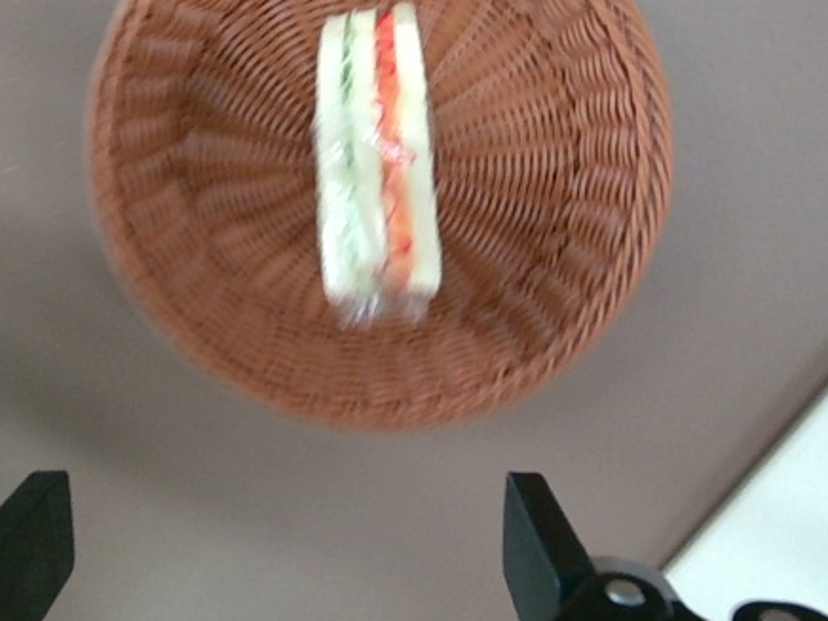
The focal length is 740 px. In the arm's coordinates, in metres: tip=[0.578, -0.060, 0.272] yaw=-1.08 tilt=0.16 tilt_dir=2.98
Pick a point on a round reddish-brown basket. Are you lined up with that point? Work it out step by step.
Round reddish-brown basket: pixel (547, 94)
Spot straight below the gripper: (353, 264)
Offset right in the picture: about 0.096 m
Offset up in the picture: about 0.061 m
Picture right, in the arm's axes = (cos(yaw), sin(yaw)) = (cos(-1.08), sin(-1.08)) = (0.471, -0.882)
Picture up, in the arm's axes = (-sin(yaw), cos(yaw)) = (0.882, 0.471)
Move = offset right * picture right + offset up * picture up = 0.096 * (0.471, -0.882) + 0.061 * (0.882, 0.471) = (0.099, -0.056) m
Target = tip + move = (0.578, -0.060) + (0.099, -0.056) = (0.677, -0.116) m
Distance to move = sqrt(0.099^2 + (-0.056)^2) = 0.114 m
Lined up (within 0.02 m)? 0.114 >= 0.02, so no
